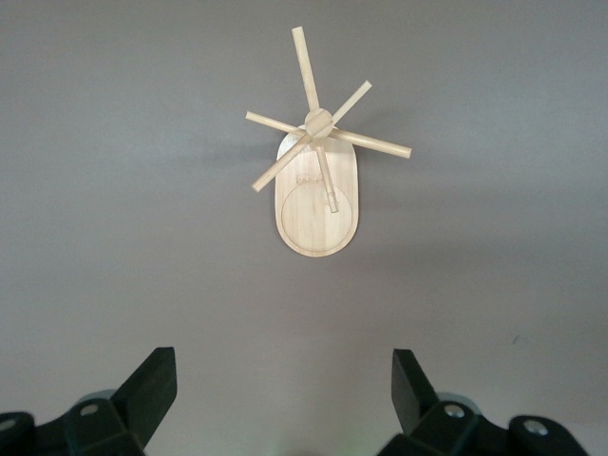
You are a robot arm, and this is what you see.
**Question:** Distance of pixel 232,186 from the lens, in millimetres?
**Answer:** Roughly 621 millimetres.

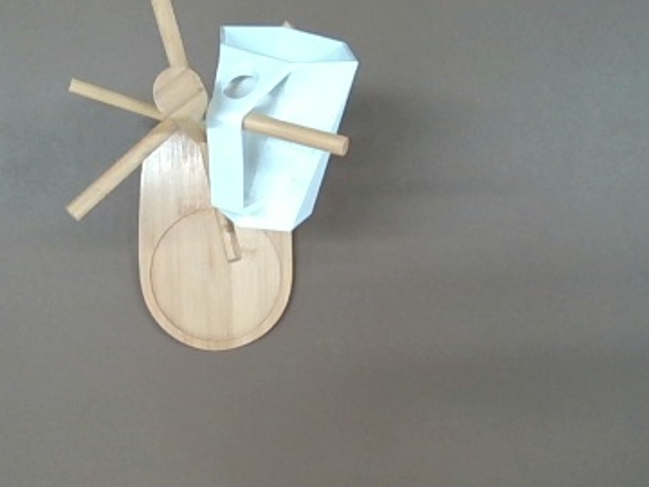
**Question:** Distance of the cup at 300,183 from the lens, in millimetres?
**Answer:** Roughly 425 millimetres.

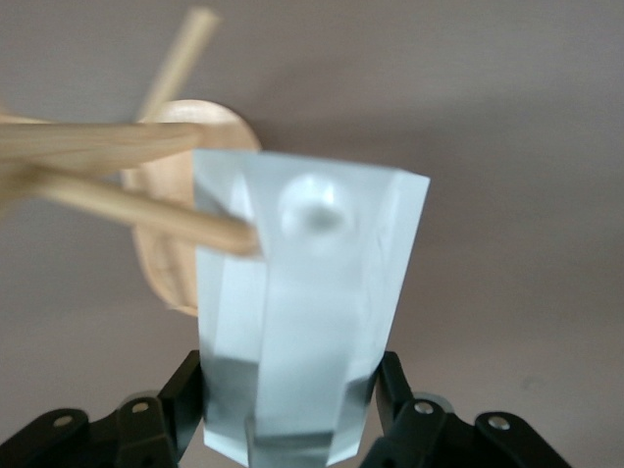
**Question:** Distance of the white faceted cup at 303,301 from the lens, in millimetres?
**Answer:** Roughly 120 millimetres.

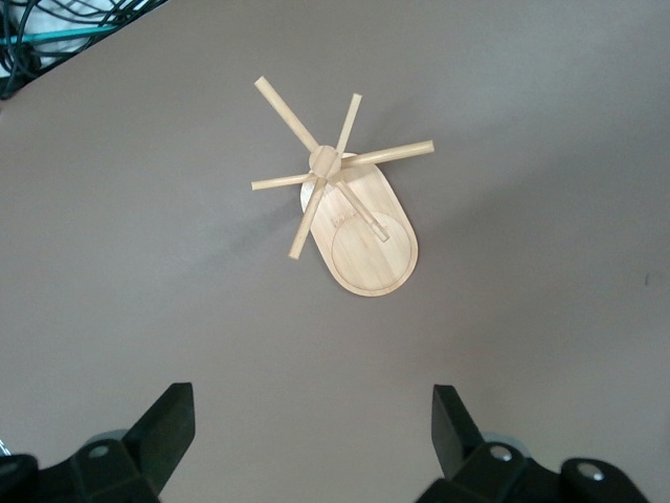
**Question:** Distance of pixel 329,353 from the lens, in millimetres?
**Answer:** Roughly 644 millimetres.

